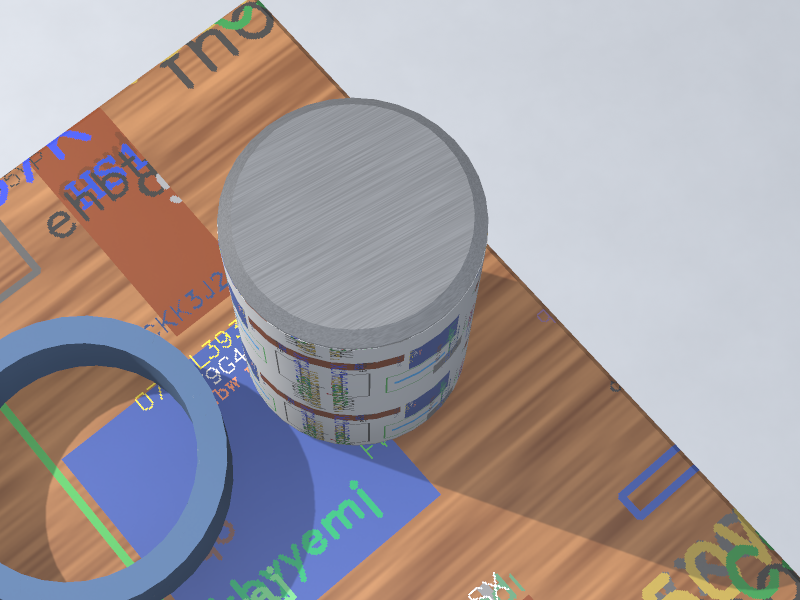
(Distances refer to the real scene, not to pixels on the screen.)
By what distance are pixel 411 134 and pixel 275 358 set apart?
0.245ft

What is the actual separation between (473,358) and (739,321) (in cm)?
100.5

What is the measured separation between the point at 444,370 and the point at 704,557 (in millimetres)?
109

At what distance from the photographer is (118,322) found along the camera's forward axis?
51.2 cm

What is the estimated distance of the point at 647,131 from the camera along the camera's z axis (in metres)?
1.562

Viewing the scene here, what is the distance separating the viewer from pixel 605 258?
1516 mm

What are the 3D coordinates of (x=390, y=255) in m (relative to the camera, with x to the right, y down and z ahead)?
(-0.003, -0.012, 0.430)

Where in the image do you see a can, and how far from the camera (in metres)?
(353, 266), 0.428 metres

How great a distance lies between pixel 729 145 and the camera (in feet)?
5.114

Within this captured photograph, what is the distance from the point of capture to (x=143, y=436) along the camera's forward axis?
525 millimetres

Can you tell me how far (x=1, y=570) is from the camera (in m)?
0.485

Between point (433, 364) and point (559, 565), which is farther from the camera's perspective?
point (559, 565)

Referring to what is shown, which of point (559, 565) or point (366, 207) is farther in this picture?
point (559, 565)

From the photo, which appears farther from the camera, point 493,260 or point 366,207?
point 493,260

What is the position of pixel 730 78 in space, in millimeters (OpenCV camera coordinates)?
(326, -219, 1583)

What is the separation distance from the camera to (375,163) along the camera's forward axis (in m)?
0.439

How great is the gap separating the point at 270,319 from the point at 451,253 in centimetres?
5.2

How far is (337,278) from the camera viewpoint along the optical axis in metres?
0.427
